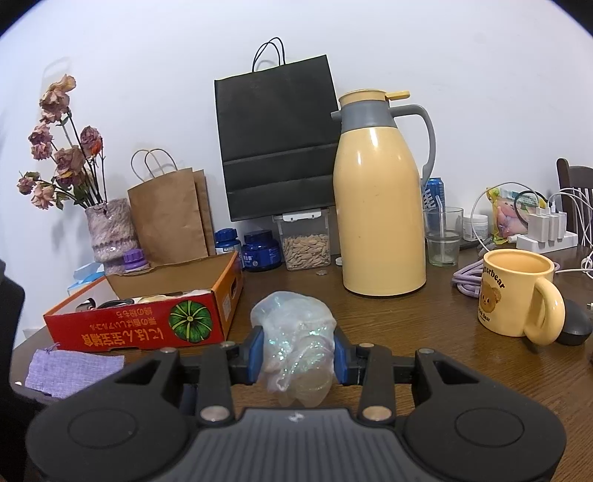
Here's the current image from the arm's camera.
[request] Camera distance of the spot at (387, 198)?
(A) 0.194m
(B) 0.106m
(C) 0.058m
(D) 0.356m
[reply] D
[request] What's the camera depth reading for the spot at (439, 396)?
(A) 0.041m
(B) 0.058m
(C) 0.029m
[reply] B
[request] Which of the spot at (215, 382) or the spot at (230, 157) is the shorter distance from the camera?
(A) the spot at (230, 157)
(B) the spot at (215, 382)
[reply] B
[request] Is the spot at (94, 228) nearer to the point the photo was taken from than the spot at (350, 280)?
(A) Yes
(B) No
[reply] B
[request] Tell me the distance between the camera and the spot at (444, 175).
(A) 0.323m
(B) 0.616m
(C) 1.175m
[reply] B
